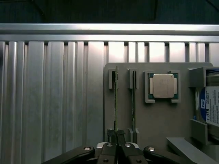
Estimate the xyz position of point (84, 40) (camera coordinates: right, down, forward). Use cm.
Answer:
(-4.9, -8.6, 26.6)

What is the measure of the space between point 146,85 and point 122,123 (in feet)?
0.269

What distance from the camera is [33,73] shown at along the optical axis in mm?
265

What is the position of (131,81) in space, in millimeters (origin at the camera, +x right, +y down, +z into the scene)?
(39, -3, 233)

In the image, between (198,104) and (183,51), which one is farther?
(183,51)

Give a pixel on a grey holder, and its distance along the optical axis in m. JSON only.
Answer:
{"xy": [154, 116], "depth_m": 0.248}

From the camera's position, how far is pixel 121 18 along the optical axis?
1.124 m

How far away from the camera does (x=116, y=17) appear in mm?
1124

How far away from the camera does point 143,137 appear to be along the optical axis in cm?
24.7

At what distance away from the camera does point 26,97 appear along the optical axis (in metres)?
0.263

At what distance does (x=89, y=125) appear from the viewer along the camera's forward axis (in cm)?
25.7

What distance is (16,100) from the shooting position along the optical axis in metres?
0.263

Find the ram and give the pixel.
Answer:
[115, 99]

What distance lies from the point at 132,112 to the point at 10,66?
0.837 feet

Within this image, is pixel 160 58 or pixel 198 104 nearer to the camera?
pixel 198 104

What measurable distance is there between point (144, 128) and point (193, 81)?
0.123 m

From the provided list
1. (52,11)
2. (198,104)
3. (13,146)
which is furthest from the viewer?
(52,11)

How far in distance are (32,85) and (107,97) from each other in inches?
5.89

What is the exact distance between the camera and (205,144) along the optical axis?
0.210 meters
